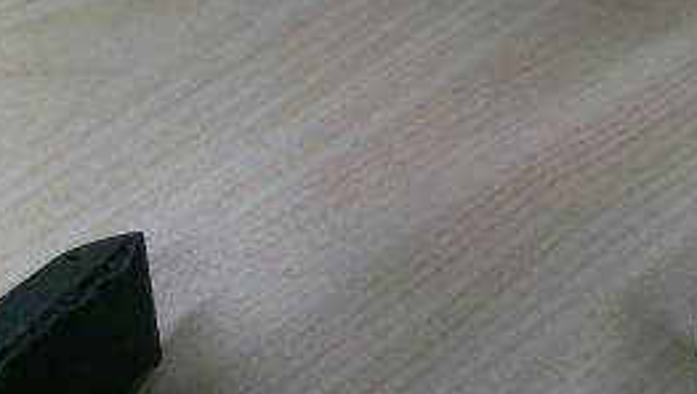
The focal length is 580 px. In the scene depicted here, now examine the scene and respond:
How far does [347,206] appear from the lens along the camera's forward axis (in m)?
0.111

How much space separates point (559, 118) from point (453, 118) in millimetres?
22

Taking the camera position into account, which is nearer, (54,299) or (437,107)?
(54,299)

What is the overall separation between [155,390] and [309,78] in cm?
6.9

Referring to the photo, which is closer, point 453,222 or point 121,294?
point 121,294

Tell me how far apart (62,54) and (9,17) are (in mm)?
19

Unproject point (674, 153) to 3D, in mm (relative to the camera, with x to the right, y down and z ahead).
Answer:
(65, -9, 112)

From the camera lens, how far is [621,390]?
91 millimetres

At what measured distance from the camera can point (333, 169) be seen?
0.377 ft

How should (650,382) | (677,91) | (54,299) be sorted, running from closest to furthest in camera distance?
(54,299) → (650,382) → (677,91)

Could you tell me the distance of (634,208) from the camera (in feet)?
0.351

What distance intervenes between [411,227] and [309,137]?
0.029 metres

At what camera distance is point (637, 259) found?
4.03 inches

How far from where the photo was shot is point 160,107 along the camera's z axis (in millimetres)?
124

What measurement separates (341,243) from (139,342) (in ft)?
0.131

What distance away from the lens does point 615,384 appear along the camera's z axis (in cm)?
9.2

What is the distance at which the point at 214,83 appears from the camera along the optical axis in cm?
12.7

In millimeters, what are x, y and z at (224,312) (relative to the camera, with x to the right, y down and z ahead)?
(-22, 20, 102)

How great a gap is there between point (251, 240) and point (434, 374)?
0.041 meters

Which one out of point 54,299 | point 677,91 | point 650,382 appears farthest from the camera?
point 677,91

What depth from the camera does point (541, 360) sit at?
0.094 m

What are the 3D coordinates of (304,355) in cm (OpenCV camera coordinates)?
(-0.7, 2.7, 9.7)

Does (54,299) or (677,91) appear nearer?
(54,299)
